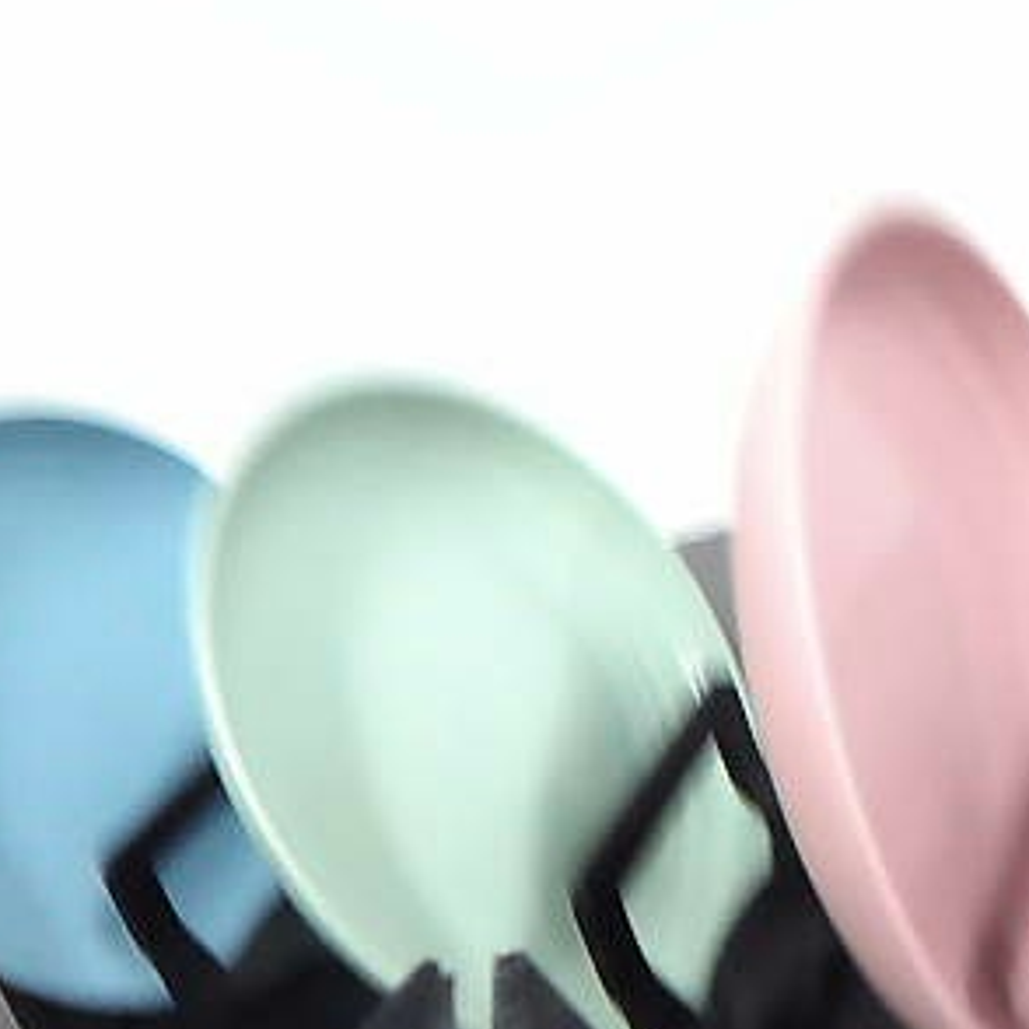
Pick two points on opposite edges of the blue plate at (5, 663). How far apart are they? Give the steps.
Physical size ≈ 18.6 cm
Edges: (5, 976), (12, 416)
Size in the image = √((12 - 5)² + (976 - 416)²) = 560 px
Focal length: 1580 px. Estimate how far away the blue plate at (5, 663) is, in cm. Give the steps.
Depth = focal length · physical size / size in the image = 1580 · 18.6 / 560 = 52.5 cm
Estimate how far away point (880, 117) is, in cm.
68.5
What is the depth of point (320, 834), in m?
0.389
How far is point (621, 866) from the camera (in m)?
0.399
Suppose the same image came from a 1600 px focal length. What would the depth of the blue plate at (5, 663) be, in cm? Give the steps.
Depth = focal length · physical size / size in the image = 1600 · 18.6 / 560 = 53.1 cm
